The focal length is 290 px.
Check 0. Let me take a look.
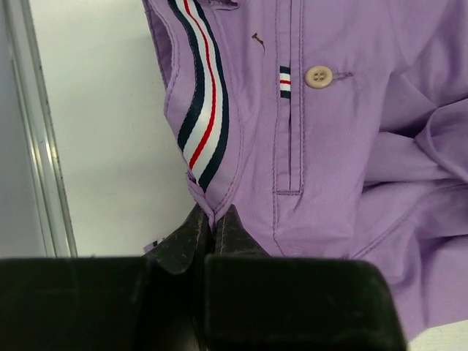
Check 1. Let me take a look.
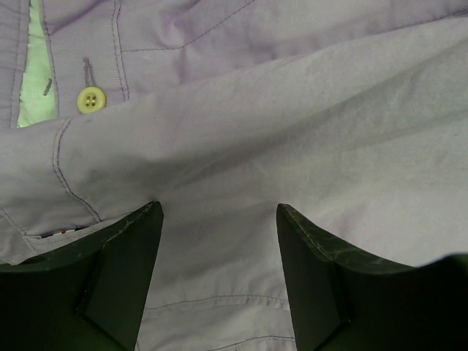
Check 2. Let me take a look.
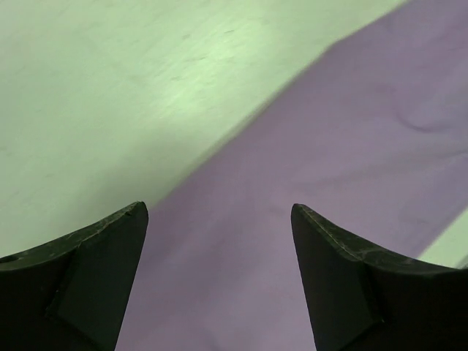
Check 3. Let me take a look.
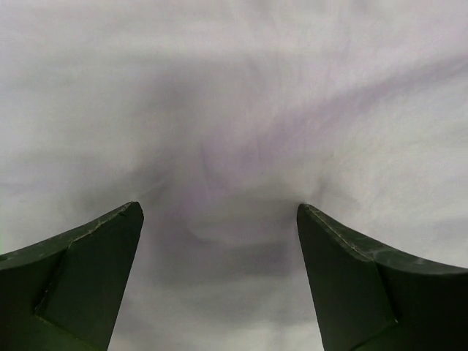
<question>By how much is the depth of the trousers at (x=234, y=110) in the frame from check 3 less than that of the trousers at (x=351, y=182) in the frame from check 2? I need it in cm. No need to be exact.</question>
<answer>13</answer>
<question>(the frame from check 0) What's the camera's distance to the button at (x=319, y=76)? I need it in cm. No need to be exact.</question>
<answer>19</answer>
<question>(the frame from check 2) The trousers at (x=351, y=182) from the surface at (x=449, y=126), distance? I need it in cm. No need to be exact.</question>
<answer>12</answer>
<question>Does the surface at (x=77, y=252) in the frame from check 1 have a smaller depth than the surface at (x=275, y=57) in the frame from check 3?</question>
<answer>yep</answer>
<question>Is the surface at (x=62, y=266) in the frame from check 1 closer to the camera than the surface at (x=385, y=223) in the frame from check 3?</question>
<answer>yep</answer>
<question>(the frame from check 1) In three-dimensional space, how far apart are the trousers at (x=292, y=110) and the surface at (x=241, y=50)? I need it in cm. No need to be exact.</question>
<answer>4</answer>
